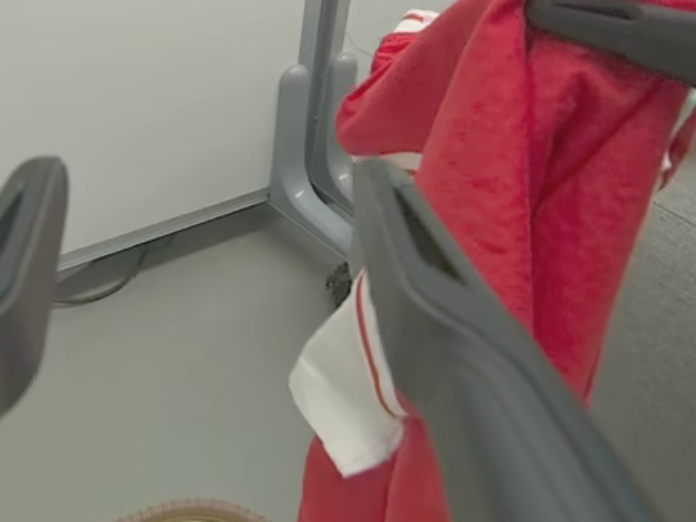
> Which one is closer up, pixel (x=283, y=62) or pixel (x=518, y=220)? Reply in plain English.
Of the two, pixel (x=283, y=62) and pixel (x=518, y=220), the one nearest the camera is pixel (x=518, y=220).
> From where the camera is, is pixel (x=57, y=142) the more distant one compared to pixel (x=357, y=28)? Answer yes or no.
no
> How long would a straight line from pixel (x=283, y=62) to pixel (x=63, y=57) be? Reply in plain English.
The direct distance between pixel (x=283, y=62) and pixel (x=63, y=57) works out to 10.6 in.
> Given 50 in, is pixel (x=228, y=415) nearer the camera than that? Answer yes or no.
yes
